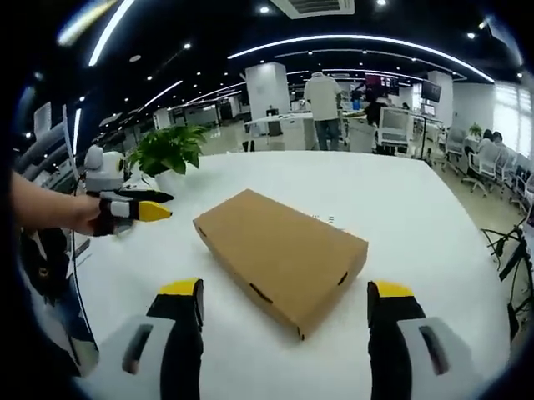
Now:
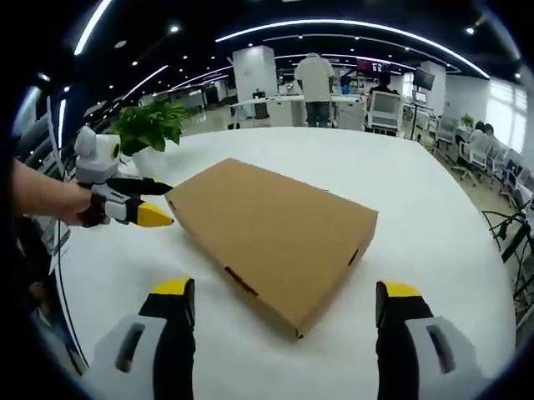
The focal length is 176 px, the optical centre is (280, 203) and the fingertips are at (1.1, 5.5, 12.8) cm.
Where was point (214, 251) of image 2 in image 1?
[238, 270]
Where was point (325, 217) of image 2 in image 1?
[323, 246]
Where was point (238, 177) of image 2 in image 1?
[254, 207]
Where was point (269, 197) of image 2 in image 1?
[280, 228]
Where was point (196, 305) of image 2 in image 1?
[205, 305]
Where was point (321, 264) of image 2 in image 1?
[317, 281]
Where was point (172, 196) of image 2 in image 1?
[200, 222]
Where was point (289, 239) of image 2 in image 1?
[294, 263]
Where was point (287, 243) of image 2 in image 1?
[293, 266]
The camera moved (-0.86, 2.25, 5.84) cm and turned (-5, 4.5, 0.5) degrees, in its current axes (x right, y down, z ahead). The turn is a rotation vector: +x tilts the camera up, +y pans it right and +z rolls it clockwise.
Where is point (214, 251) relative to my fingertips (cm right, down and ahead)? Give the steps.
In image 1: (238, 270)
Lens distortion: too large to triangulate
Estimated depth ≈ 15.6 cm
Right of the camera ≈ -6.3 cm
Down from the camera ≈ 4.6 cm
Offset = (right, down, depth) − fingertips = (-6.3, 4.6, 15.6) − (1.1, 5.5, 12.8) = (-7.4, -0.9, 2.8) cm
Between the fingers? no
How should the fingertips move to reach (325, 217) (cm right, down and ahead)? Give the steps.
In image 1: (323, 246)
Lens distortion: small
Corrected for the turn = (323, 246) rotated by (5, -4.5, -0.5) degrees = (308, 229)
Disparity in x = 308 − 325 = -17 px
Pixels from centre = 308 − 280 = 28 px
Depth = (focal length × move right − pixels from centre × move ahead) ÷ disparity = (176 × (-0.86) − 28 × 5.84) ÷ (-17) = (-151.36 − 163.52) ÷ (-17) = -314.88 ÷ (-17) = 18.5 cm
Right of the camera ≈ 4.9 cm
Down from the camera ≈ 1.5 cm
Offset = (right, down, depth) − fingertips = (4.9, 1.5, 18.5) − (1.1, 5.5, 12.8) = (3.8, -4.0, 5.7) cm
Between the fingers? no
